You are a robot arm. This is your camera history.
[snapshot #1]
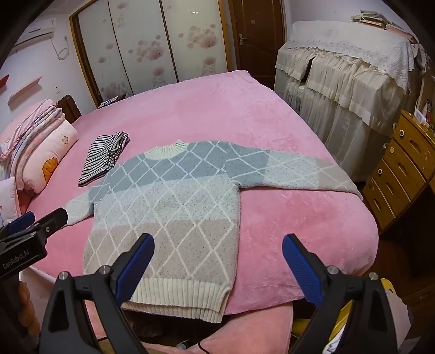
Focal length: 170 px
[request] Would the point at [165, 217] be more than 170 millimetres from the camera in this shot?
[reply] yep
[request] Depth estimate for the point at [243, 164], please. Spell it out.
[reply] four hundred sixty-four millimetres
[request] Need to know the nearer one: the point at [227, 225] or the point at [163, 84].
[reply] the point at [227, 225]
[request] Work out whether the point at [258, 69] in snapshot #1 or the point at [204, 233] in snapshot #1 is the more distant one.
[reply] the point at [258, 69] in snapshot #1
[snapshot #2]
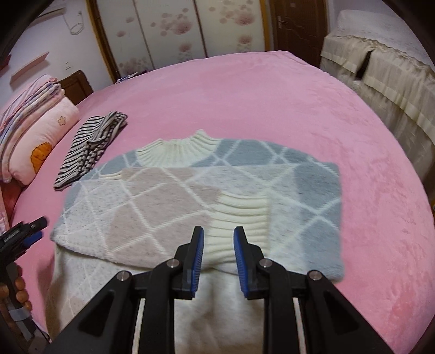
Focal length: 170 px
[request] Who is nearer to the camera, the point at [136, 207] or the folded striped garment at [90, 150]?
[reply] the point at [136, 207]
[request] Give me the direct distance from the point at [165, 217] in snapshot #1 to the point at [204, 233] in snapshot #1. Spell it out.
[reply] one hundred ten millimetres
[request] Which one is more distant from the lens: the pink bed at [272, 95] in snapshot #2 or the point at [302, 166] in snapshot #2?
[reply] the pink bed at [272, 95] in snapshot #2
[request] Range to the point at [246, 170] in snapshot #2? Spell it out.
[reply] two hundred thirty-one millimetres
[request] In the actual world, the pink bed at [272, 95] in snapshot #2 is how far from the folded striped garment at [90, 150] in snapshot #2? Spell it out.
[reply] five hundred twelve millimetres
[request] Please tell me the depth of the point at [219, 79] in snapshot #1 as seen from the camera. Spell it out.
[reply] one thousand one hundred sixty-nine millimetres
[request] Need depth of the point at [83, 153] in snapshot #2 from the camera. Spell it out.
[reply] three hundred twenty-five millimetres
